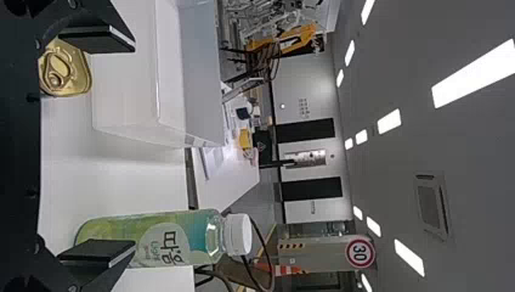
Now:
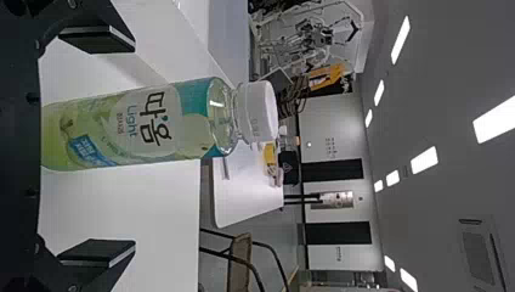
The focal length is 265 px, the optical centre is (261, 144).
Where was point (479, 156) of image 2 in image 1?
[435, 120]
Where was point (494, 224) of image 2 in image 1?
[443, 178]
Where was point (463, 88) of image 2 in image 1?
[425, 54]
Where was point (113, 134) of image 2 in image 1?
[142, 259]
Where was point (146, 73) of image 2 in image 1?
[139, 149]
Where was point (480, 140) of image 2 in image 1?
[437, 105]
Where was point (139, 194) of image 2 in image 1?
hidden
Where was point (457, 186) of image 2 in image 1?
[416, 146]
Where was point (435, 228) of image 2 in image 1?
[396, 182]
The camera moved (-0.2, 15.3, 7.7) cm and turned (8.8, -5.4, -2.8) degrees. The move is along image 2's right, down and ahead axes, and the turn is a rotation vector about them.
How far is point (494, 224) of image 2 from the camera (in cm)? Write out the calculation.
In image 1: (443, 178)
Lens distortion: small
Without the rotation = (443, 178) rotated by (-8.8, 5.4, 2.8) degrees = (487, 236)
Parallax in y = 236 - 224 = 12 px
Pixels from centre = 236 - 144 = 92 px
Depth = (focal length * move down - pixels from centre * move ahead) / parallax = (265 * 15.3 - 92 * 7.7) / 12 = (4054.5 - 708.4) / 12 = 3346.1 / 12 = 278.8 cm
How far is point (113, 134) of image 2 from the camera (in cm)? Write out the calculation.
In image 1: (142, 259)
Lens distortion: small
Without the rotation = (142, 259) rotated by (-8.8, 5.4, 2.8) degrees = (156, 300)
Parallax in y = 300 - 134 = 166 px
Pixels from centre = 300 - 144 = 156 px
Depth = (focal length * move down - pixels from centre * move ahead) / parallax = (265 * 15.3 - 156 * 7.7) / 166 = (4054.5 - 1201.2) / 166 = 2853.3 / 166 = 17.2 cm
